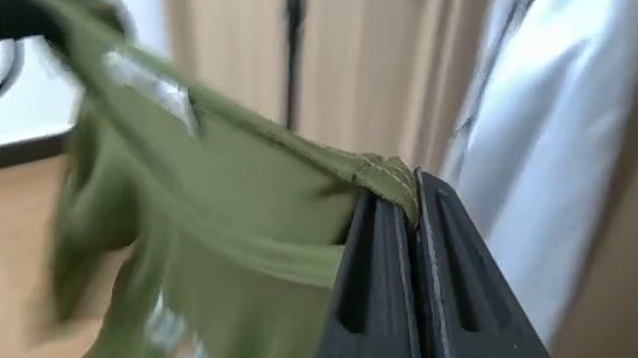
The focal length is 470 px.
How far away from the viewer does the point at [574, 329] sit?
The point at [574, 329] sits about 75.5 cm away.
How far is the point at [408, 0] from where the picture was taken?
Maybe 76.7 cm.
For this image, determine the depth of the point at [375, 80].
Its depth is about 88.0 cm.
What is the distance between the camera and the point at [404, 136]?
The camera is 88.2 cm from the point at [404, 136].
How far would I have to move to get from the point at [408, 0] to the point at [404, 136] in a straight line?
That's roughly 23.7 cm.
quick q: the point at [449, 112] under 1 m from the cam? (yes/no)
yes
